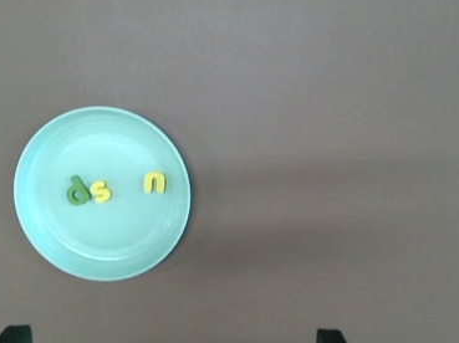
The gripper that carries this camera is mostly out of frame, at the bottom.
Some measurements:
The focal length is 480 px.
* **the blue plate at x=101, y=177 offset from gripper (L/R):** left by 111 mm
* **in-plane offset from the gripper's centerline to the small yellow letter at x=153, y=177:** left by 51 mm, then up by 2 mm
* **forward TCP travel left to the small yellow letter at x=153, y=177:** 387 mm
